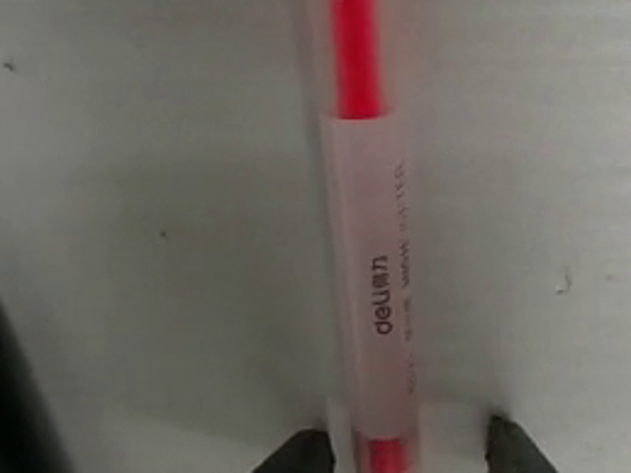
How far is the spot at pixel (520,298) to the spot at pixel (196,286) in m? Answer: 0.045
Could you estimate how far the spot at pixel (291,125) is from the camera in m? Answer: 0.123
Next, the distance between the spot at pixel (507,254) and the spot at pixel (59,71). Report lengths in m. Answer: 0.061
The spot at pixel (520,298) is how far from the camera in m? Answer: 0.132
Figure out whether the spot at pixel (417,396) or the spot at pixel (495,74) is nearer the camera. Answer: spot at pixel (495,74)
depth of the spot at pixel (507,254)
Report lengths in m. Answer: 0.129
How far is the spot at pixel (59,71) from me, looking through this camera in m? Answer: 0.124
